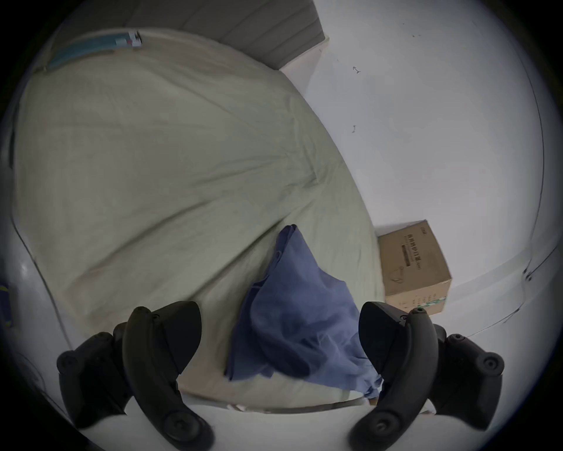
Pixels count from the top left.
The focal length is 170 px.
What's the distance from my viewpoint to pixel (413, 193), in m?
Roughly 1.003 m from the viewpoint.

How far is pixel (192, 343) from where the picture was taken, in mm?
I'd say 69 mm.

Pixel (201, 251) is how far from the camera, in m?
Looks like 0.110 m.

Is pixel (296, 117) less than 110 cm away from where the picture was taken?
Yes.

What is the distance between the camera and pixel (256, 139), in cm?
The camera is 22.5 cm from pixel (256, 139).

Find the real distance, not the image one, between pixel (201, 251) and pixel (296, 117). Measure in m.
0.516 m

